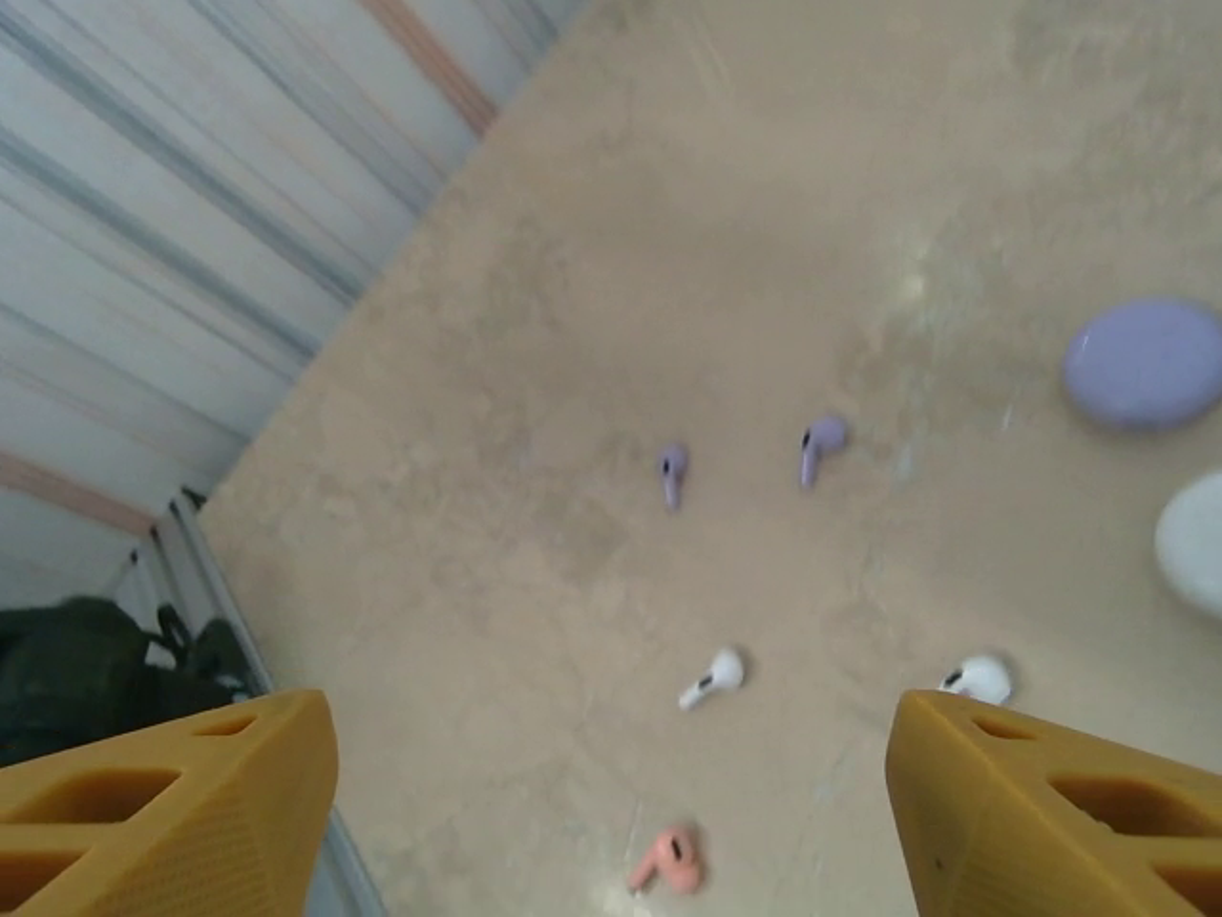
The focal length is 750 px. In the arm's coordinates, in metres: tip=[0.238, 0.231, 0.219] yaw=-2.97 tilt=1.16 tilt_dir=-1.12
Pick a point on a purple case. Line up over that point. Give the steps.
Purple case: pixel (1144, 362)
Going straight down, the gripper lands at: (965, 880)
Offset right in the image ≈ 0.102 m
Offset up in the image ≈ 0.150 m
Image right, in the arm's axes = (cos(yaw), sin(yaw)) = (cos(-2.97), sin(-2.97)) = (-0.985, -0.171)
Image up, in the arm's axes = (-sin(yaw), cos(yaw)) = (0.171, -0.985)
Move = offset right * image right + offset up * image up = 0.102 * (-0.985, -0.171) + 0.150 * (0.171, -0.985) = (-0.075, -0.165) m
Goal = tip + move = (0.238, 0.231) + (-0.075, -0.165) = (0.163, 0.066) m
Distance to move = sqrt((-0.075)^2 + (-0.165)^2) = 0.181 m
Lined up before moving (within 0.02 m)? 0.181 >= 0.02, so no
